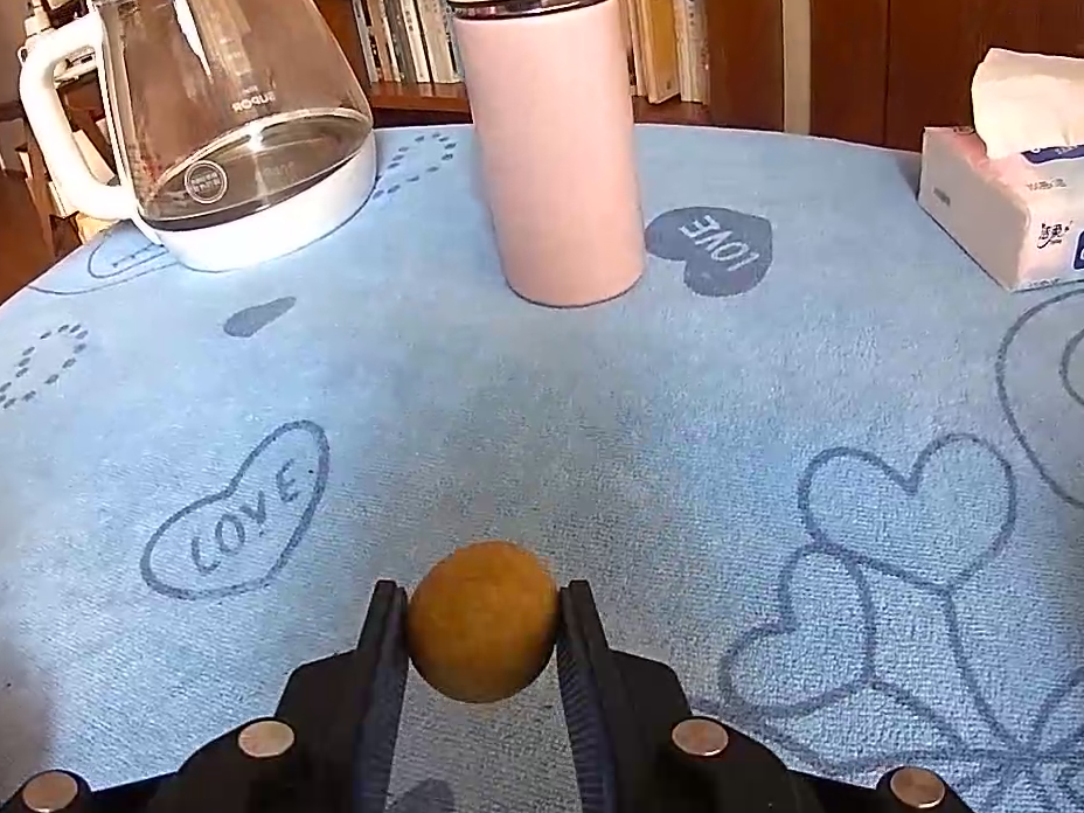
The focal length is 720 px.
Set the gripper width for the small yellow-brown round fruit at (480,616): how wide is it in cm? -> 2.5
